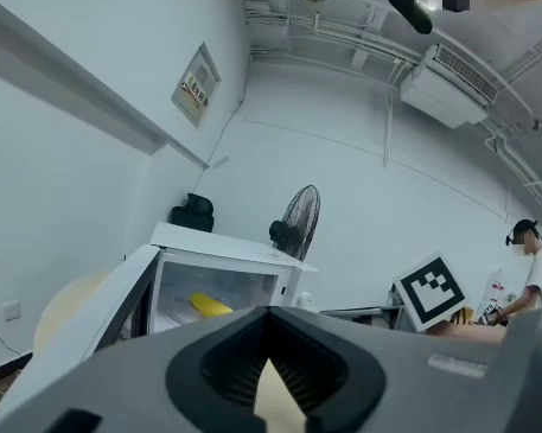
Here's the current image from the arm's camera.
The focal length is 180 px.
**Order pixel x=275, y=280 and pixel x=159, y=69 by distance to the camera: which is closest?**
pixel x=275, y=280

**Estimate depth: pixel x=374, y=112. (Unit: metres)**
~1.77 m

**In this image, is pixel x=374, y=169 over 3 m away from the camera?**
no

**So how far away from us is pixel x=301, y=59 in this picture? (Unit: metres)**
~1.73 m

